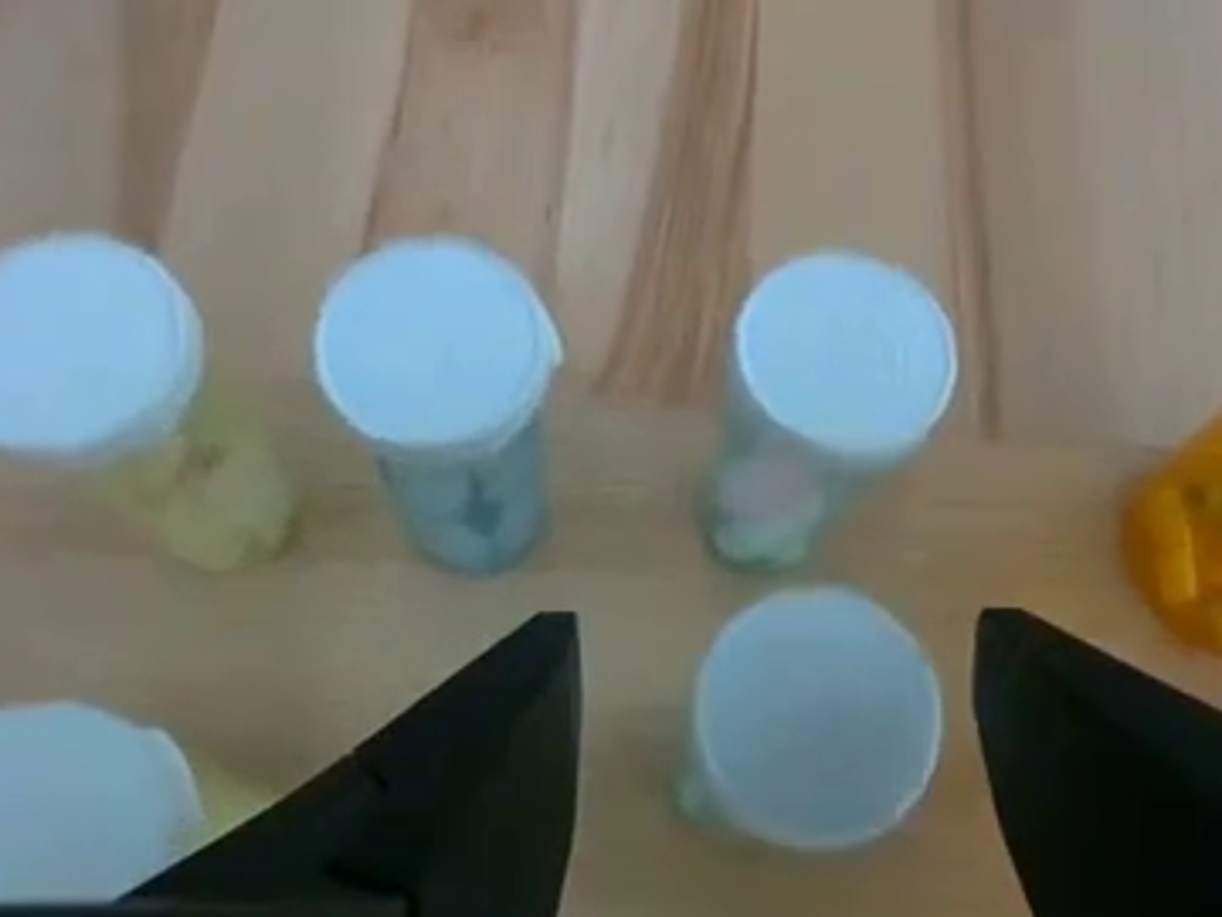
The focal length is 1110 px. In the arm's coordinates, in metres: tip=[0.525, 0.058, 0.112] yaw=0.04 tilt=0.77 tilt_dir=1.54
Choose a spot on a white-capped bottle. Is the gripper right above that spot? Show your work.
White-capped bottle: at (816, 714)
Going straight down, the gripper lands at: (795, 683)
Offset right in the image ≈ 0.002 m
Offset up in the image ≈ -0.003 m
Image right, in the arm's axes = (cos(yaw), sin(yaw)) = (cos(0.04), sin(0.04)) = (0.999, 0.040)
Image up, in the arm's axes = (-sin(yaw), cos(yaw)) = (-0.040, 0.999)
Move = offset right × image right + offset up × image up = 0.002 × (0.999, 0.040) + (-0.003) × (-0.040, 0.999) = (0.002, -0.003) m
Goal = tip + move = (0.525, 0.058) + (0.002, -0.003) = (0.527, 0.055) m
Distance to move = √(0.002² + (-0.003)²) = 0.004 m
Lined up (within 0.02 m)? 0.004 < 0.02, so yes
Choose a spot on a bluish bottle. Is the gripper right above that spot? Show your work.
Bluish bottle: at (439, 371)
Going straight down, the gripper lands at: (795, 683)
Offset right in the image ≈ -0.039 m
Offset up in the image ≈ 0.034 m
Image right, in the arm's axes = (cos(yaw), sin(yaw)) = (cos(0.04), sin(0.04)) = (0.999, 0.040)
Image up, in the arm's axes = (-sin(yaw), cos(yaw)) = (-0.040, 0.999)
Move = offset right × image right + offset up × image up = -0.039 × (0.999, 0.040) + 0.034 × (-0.040, 0.999) = (-0.040, 0.032) m
Goal = tip + move = (0.525, 0.058) + (-0.040, 0.032) = (0.485, 0.090) m
Distance to move = √((-0.040)² + 0.032²) = 0.051 m
Lined up (within 0.02 m)? 0.051 ≥ 0.02, so no
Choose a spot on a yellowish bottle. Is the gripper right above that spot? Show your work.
Yellowish bottle: at (83, 371)
Going straight down, the gripper lands at: (795, 683)
Offset right in the image ≈ -0.077 m
Offset up in the image ≈ 0.031 m
Image right, in the arm's axes = (cos(yaw), sin(yaw)) = (cos(0.04), sin(0.04)) = (0.999, 0.040)
Image up, in the arm's axes = (-sin(yaw), cos(yaw)) = (-0.040, 0.999)
Move = offset right × image right + offset up × image up = -0.077 × (0.999, 0.040) + 0.031 × (-0.040, 0.999) = (-0.078, 0.028) m
Goal = tip + move = (0.525, 0.058) + (-0.078, 0.028) = (0.447, 0.086) m
Distance to move = √((-0.078)² + 0.028²) = 0.083 m
Lined up (within 0.02 m)? 0.083 ≥ 0.02, so no
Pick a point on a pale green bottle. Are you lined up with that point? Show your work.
Pale green bottle: at (836, 371)
Going straight down, the gripper lands at: (795, 683)
Offset right in the image ≈ 0.005 m
Offset up in the image ≈ 0.036 m
Image right, in the arm's axes = (cos(yaw), sin(yaw)) = (cos(0.04), sin(0.04)) = (0.999, 0.040)
Image up, in the arm's axes = (-sin(yaw), cos(yaw)) = (-0.040, 0.999)
Move = offset right × image right + offset up × image up = 0.005 × (0.999, 0.040) + 0.036 × (-0.040, 0.999) = (0.004, 0.036) m
Goal = tip + move = (0.525, 0.058) + (0.004, 0.036) = (0.529, 0.094) m
Distance to move = √(0.004² + 0.036²) = 0.036 m
Lined up (within 0.02 m)? 0.036 ≥ 0.02, so no
